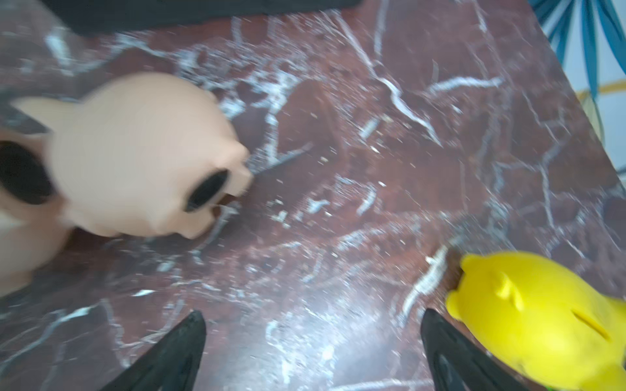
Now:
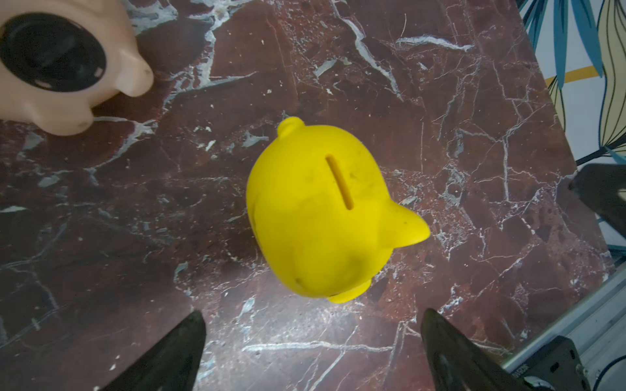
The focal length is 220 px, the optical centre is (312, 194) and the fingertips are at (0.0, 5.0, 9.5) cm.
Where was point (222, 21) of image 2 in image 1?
[279, 103]
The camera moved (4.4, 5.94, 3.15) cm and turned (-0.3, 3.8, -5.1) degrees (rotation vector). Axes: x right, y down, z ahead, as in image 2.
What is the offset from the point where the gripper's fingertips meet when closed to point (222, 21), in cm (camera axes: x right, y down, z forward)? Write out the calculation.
Match in image 1: (279, 103)
Lens distortion: small
With the camera's turn undone = (279, 103) rotated by (0.3, -3.8, 5.1) degrees = (272, 97)
Shift in y = 97 − 21 = 76 px
Pixels from centre = 97 − 194 = -97 px
Depth = (focal length × move down − pixels from centre × move ahead) / shift = (220 × 5.94 − (-97) × 3.15) / 76 = (1306.8 − (-305.55)) / 76 = 1612.35 / 76 = 21.2 cm
Right of the camera ≈ -8.7 cm
Down from the camera ≈ -15.7 cm
Offset = (right, down, depth) − fingertips = (-8.7, -15.7, 21.2) − (0.0, 5.0, 9.5) = (-8.7, -20.7, 11.7) cm
If I closed now, would that point be between the fingertips? no
